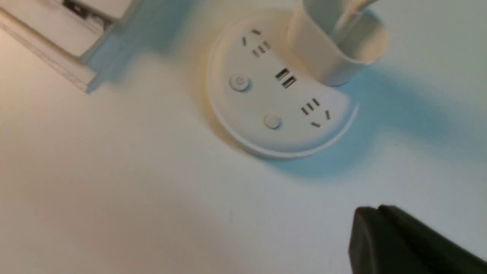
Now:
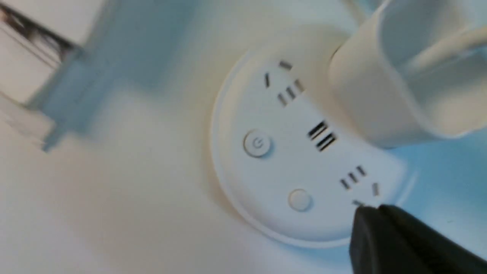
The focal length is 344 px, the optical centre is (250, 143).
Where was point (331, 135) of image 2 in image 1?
[293, 78]
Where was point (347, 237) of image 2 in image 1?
[306, 150]
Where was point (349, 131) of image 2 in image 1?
[305, 74]
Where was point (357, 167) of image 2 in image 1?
[312, 99]
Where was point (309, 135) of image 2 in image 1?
[276, 77]
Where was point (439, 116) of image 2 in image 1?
[358, 52]
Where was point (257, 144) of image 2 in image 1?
[239, 81]
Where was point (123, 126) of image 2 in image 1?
[145, 78]
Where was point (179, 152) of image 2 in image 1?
[185, 97]
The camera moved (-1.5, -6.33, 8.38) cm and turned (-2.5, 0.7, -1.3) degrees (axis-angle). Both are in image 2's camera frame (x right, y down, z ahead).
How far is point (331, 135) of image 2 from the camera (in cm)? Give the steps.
Same point in image 1: (293, 78)
Lens distortion: small
With the camera's turn undone = (293, 78) rotated by (2.5, -0.7, 1.3) degrees = (291, 63)
Shift in y = 63 - 135 = -72 px
Pixels from centre = 63 - 143 = -80 px
Depth = (focal length × move down - pixels from centre × move ahead) / shift = (344 × (-6.33) - (-80) × 8.38) / (-72) = (-2177.52 - (-670.4)) / (-72) = -1507.12 / (-72) = 20.9 cm
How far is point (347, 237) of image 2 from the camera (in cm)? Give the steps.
Same point in image 1: (306, 150)
Lens distortion: small
With the camera's turn undone = (306, 150) rotated by (2.5, -0.7, 1.3) degrees = (302, 136)
Shift in y = 136 - 237 = -101 px
Pixels from centre = 136 - 143 = -7 px
Depth = (focal length × move down - pixels from centre × move ahead) / shift = (344 × (-6.33) - (-7) × 8.38) / (-101) = (-2177.52 - (-58.66)) / (-101) = -2118.86 / (-101) = 21.0 cm
